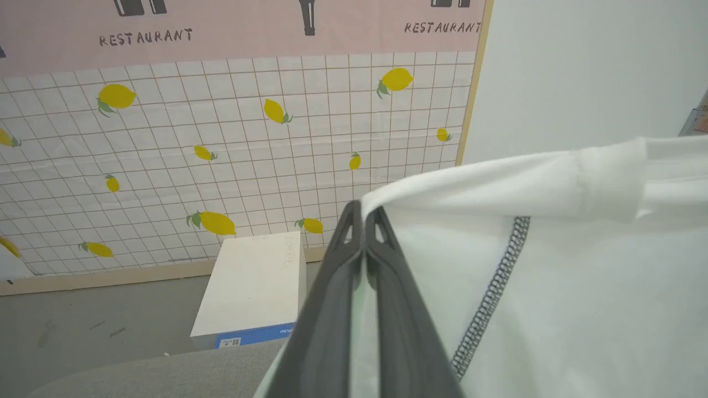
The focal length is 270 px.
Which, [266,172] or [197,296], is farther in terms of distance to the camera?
[197,296]

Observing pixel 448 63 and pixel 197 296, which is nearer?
pixel 448 63

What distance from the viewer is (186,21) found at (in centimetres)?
49.2

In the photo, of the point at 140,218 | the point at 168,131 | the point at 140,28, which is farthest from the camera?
the point at 140,218

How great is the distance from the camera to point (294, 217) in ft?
2.545

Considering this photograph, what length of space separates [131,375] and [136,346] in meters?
0.523

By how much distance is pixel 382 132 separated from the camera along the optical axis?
0.680 meters

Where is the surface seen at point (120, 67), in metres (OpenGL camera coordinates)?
(-0.457, 0.240, -0.510)

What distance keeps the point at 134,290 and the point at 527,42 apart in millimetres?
1429

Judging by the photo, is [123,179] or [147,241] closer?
[123,179]

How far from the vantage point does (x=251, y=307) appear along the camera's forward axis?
600 millimetres

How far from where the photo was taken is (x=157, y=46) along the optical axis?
50.2cm

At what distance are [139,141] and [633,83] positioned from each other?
158.0cm

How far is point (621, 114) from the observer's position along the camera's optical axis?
101.1 centimetres

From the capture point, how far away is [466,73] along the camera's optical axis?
0.637 m

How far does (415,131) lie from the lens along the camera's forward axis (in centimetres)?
69.3

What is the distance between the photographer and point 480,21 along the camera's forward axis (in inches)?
22.91

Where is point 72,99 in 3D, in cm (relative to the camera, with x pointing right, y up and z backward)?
(-57.3, 18.5, -52.1)

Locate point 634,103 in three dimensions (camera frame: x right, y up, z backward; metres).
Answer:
(1.087, 0.336, -0.992)

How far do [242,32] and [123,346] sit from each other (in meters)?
0.826

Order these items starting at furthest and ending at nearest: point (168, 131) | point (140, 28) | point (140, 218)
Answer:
1. point (140, 218)
2. point (168, 131)
3. point (140, 28)

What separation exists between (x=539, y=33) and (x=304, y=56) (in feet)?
2.410

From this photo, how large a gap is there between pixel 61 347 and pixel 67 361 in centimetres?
5.8
